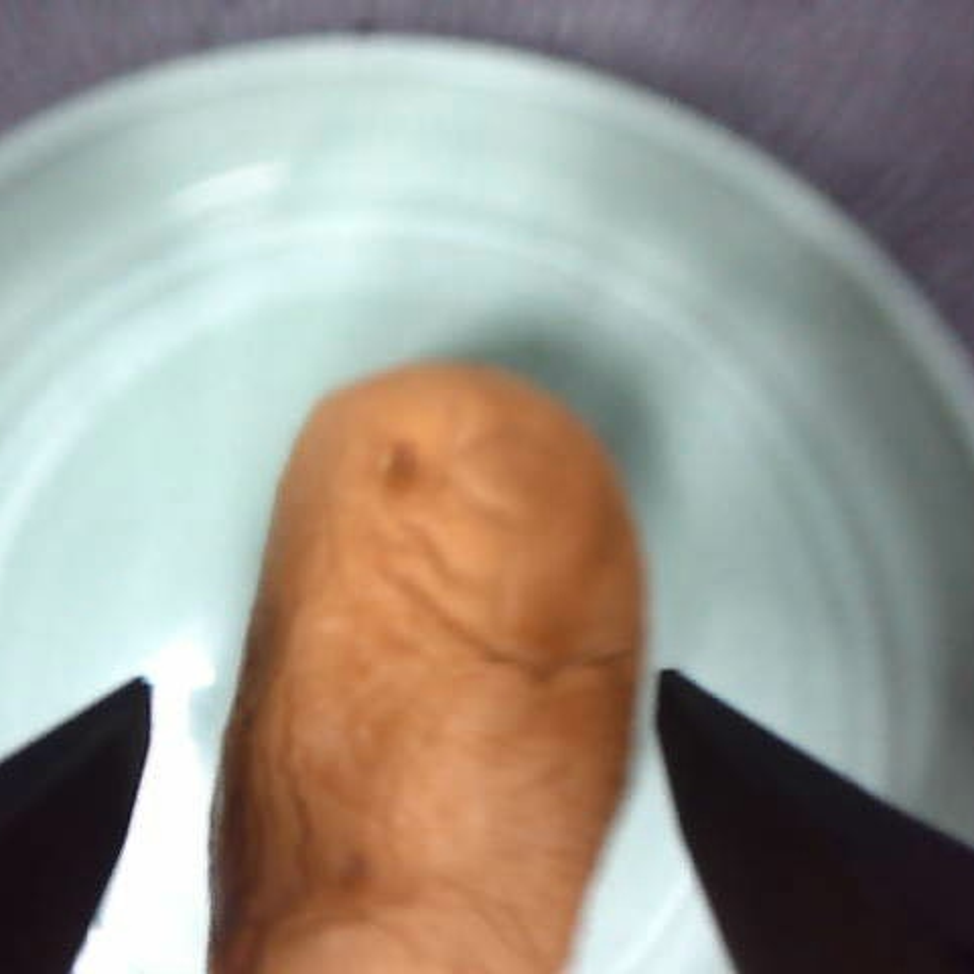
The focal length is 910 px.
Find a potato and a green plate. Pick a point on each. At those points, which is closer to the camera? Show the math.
Potato: at (431, 731), depth ≈ 10.0 cm
Green plate: at (19, 435), depth ≈ 14.8 cm
Comparison: 10.0 < 14.8
Closer to the camera: potato
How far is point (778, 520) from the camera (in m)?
0.143
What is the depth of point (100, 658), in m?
0.151
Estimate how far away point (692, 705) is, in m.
0.110
